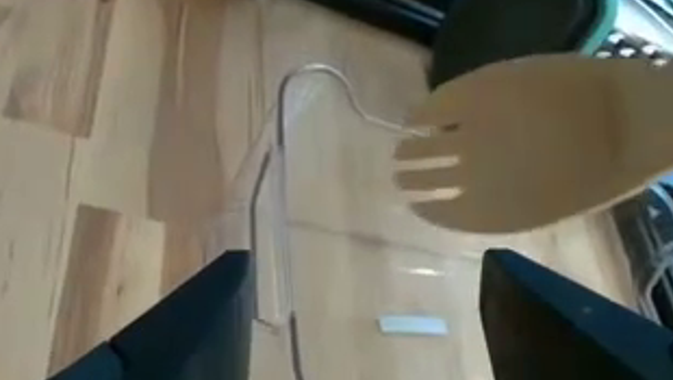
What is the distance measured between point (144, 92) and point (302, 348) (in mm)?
167

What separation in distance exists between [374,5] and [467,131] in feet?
0.993

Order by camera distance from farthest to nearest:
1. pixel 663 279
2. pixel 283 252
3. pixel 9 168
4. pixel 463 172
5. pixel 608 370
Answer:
pixel 663 279
pixel 283 252
pixel 9 168
pixel 463 172
pixel 608 370

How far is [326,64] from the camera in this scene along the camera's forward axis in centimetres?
49.0

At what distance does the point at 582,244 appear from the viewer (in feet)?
1.727

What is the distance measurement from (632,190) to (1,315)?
0.808ft

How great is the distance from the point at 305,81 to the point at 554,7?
0.165 metres

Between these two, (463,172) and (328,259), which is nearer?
(463,172)

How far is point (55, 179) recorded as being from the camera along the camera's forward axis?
334mm

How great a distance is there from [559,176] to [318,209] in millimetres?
198

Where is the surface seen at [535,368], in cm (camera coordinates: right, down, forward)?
(2.4, 2.2, 8.8)

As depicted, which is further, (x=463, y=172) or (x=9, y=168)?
(x=9, y=168)

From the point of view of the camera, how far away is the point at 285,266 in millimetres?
379

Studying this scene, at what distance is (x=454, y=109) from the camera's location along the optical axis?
0.264 meters

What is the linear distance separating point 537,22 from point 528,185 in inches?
9.40

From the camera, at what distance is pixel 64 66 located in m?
0.373

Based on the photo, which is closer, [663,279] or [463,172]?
[463,172]

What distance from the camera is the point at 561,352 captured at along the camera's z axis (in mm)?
82

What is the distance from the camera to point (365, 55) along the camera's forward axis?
52.0 cm

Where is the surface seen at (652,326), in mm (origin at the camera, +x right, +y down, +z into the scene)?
(35, 15, 80)

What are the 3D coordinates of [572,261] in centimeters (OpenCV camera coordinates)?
(16.7, 5.0, 50.9)

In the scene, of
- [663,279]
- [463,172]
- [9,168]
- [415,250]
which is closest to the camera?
[463,172]

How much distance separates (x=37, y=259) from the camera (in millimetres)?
310
